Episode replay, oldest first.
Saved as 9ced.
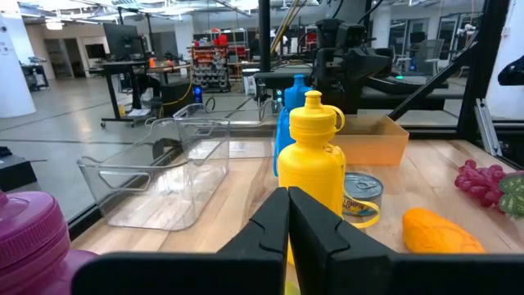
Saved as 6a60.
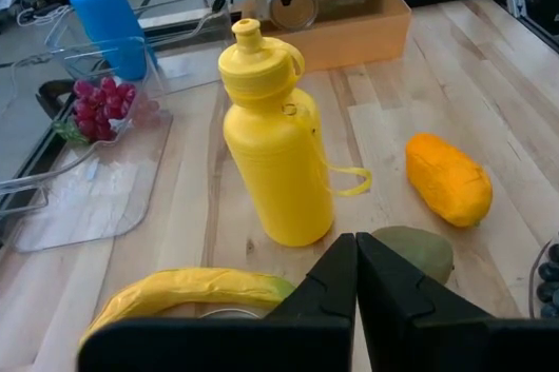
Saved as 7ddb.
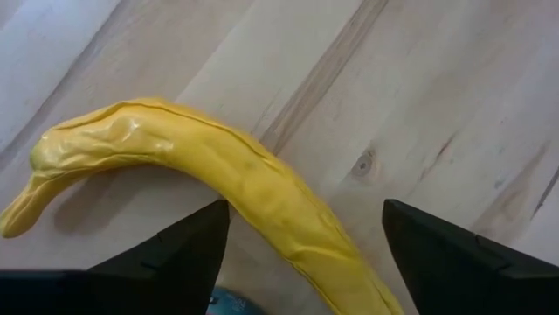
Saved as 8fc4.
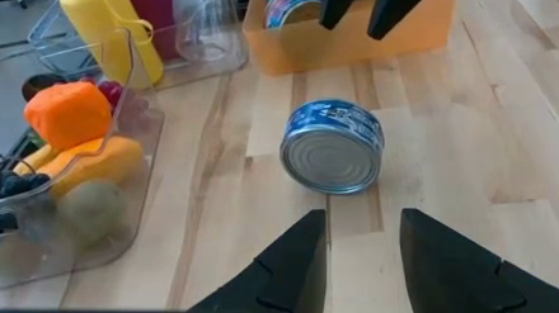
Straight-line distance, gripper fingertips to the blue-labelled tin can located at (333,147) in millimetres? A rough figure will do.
213 mm, roughly.

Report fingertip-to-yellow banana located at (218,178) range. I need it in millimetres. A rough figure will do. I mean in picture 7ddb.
The gap is 36 mm.

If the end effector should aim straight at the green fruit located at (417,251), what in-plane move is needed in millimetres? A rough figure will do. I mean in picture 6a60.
Slide 60 mm to the right and 80 mm down.

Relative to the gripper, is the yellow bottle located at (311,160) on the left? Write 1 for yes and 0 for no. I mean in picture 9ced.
0

